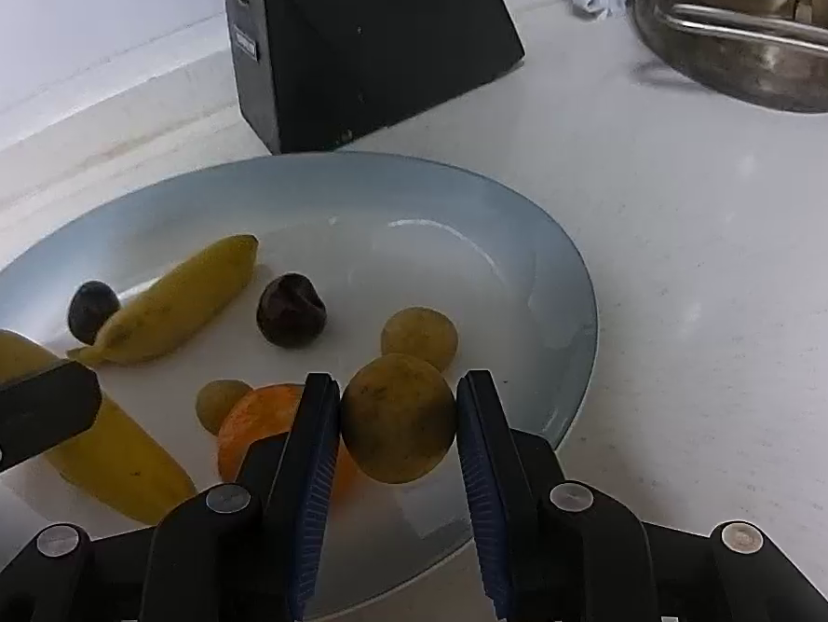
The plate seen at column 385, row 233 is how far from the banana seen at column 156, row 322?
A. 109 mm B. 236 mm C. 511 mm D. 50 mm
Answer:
A
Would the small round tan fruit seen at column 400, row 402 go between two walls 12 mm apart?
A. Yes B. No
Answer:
B
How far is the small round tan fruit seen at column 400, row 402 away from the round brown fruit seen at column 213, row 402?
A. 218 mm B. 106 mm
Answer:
B
